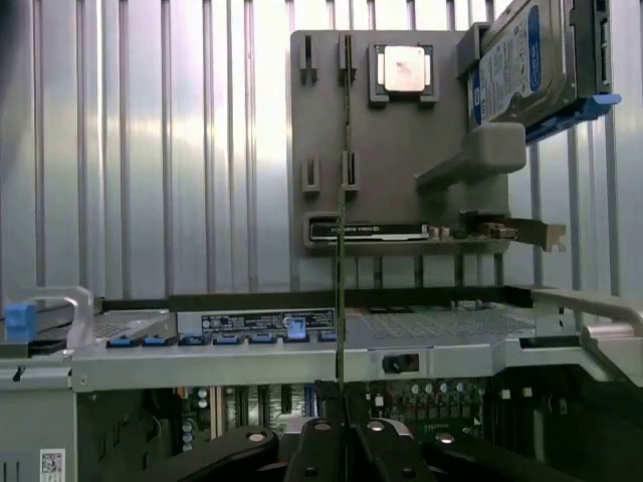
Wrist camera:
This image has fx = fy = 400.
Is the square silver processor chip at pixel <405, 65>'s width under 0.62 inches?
no
